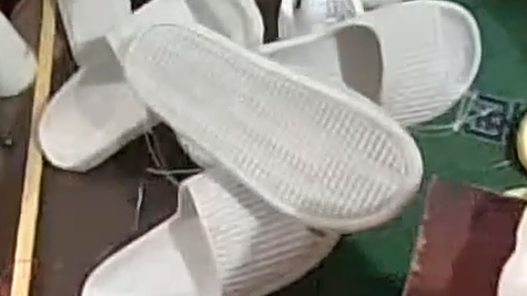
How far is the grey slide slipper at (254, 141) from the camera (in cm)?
63.6
